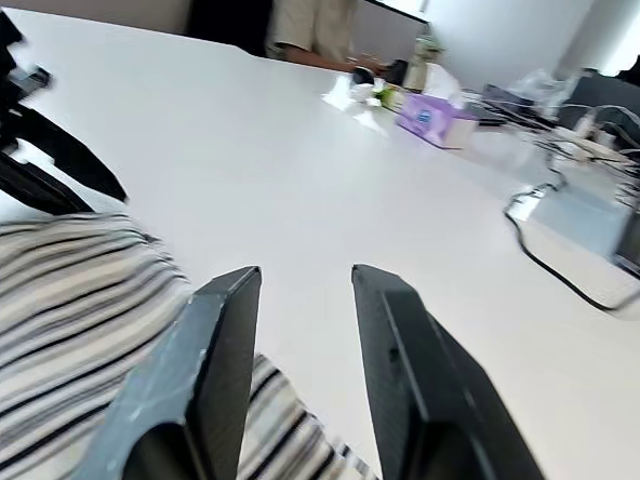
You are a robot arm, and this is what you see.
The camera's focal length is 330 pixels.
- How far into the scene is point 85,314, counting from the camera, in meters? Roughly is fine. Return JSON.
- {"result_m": 0.18}
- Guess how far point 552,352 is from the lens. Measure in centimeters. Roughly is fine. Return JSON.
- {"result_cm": 28}
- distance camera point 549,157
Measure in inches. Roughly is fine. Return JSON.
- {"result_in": 35}
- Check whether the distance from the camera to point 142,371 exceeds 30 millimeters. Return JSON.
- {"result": true}
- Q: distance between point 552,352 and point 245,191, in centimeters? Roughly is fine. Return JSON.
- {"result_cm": 31}
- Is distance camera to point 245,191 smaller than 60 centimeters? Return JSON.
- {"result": true}
